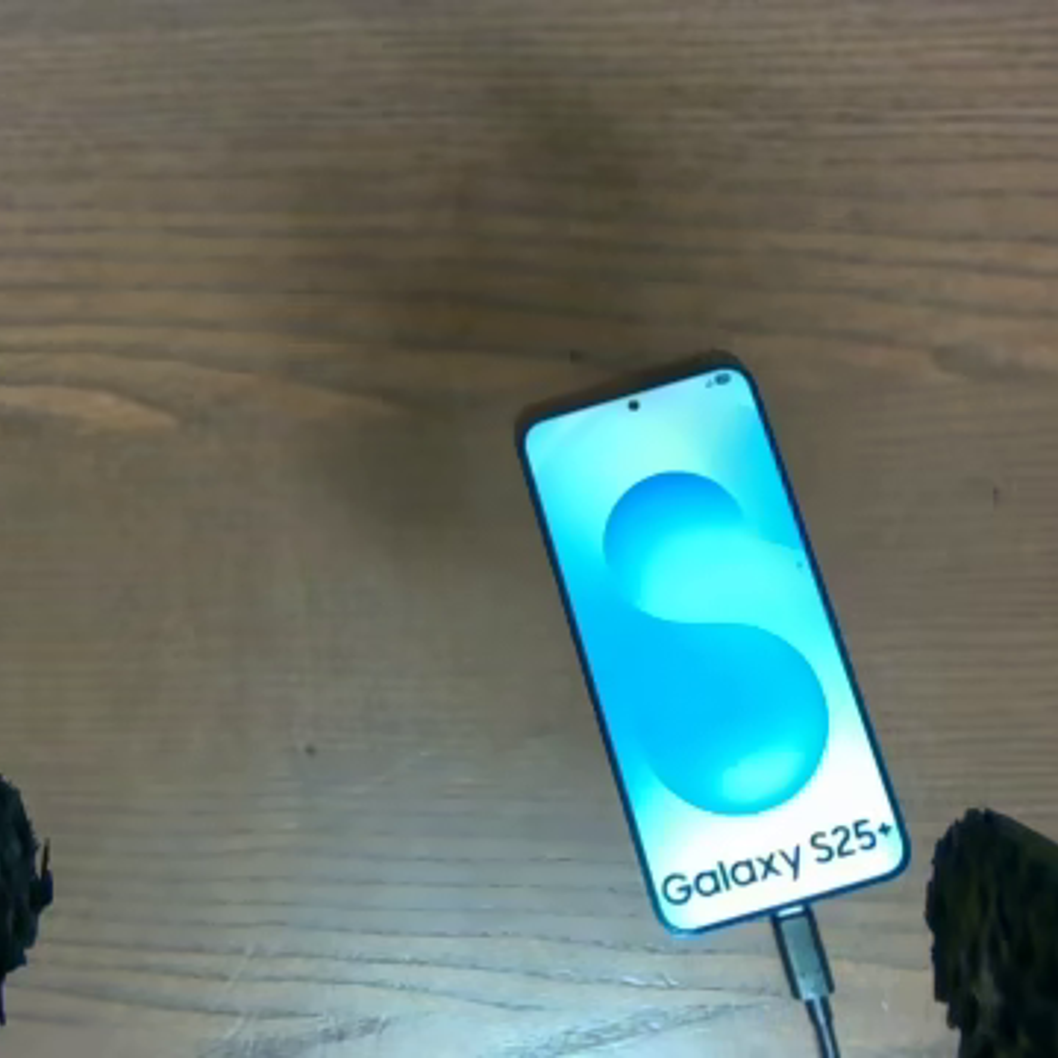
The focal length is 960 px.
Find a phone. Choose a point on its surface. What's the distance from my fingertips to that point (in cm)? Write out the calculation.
Where the fingertips would meet: at (474, 868), depth ≈ 9.5 cm
Phone: at (765, 824), depth ≈ 27.3 cm
Ahead = object depth - fingertip depth = 27.3 - 9.5 = 17.8 cm
Right of the fingertips ≈ 8.1 cm
Down from the fingertips ≈ 5.0 cm
Distance = sqrt(ahead^2 + right^2 + down^2) = sqrt(17.8^2 + 8.1^2 + 5.0^2) = 20.2 cm
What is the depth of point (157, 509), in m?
0.305
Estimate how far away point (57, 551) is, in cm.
30.4
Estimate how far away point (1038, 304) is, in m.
0.303
